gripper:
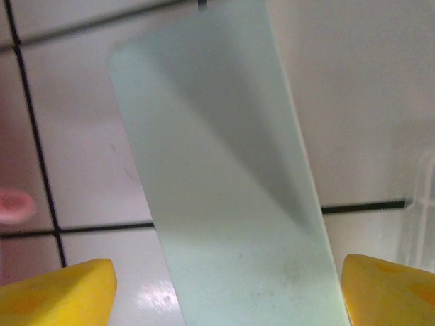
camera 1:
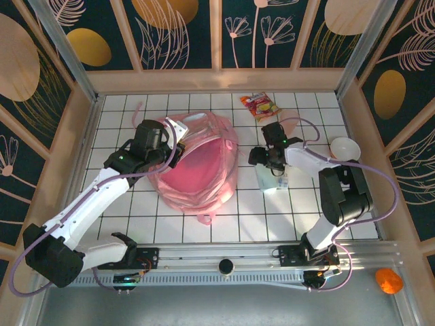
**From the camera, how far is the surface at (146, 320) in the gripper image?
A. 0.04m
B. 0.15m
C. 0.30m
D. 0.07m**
B

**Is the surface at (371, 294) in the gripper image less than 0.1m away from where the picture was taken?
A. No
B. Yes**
B

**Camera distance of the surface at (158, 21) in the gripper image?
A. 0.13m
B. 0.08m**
A

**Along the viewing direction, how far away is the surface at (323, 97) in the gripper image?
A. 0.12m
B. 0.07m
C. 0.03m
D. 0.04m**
A

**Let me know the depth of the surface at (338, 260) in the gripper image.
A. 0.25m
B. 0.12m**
B

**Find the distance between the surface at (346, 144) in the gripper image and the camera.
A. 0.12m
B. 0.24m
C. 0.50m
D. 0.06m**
A

